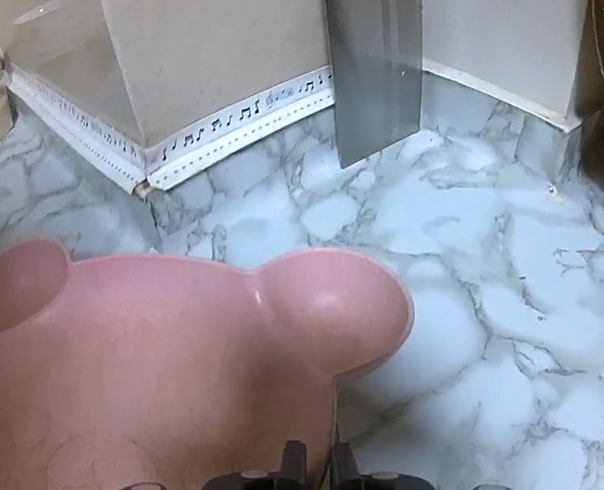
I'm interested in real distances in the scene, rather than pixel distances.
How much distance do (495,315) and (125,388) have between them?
0.20 m

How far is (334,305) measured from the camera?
0.20 metres

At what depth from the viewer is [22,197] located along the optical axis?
418 millimetres

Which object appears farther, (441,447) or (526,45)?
(526,45)

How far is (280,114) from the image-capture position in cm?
33.5

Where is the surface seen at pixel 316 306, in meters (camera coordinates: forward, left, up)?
(0.206, -0.006, -0.025)

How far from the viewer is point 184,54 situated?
27.4cm

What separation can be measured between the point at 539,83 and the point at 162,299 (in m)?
0.30

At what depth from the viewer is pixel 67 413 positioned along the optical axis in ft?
0.63

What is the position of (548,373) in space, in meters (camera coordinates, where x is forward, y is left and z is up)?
(0.234, -0.131, -0.064)

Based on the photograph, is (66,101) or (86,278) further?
(66,101)

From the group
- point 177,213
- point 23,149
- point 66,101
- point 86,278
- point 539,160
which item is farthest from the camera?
point 23,149

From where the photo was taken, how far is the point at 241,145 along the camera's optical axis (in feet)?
1.04

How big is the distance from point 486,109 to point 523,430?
249 millimetres

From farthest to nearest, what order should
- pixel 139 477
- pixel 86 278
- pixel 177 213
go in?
1. pixel 177 213
2. pixel 86 278
3. pixel 139 477

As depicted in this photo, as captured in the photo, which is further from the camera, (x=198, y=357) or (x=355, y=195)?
(x=355, y=195)

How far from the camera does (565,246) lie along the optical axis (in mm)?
304

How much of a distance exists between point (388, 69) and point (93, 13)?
216 millimetres

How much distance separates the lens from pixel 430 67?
38.7 centimetres

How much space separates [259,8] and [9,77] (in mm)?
415

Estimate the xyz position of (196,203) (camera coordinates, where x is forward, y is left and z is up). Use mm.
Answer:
(317, 68, 28)

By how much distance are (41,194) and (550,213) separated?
0.43 metres

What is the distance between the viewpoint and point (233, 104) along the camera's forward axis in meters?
0.32
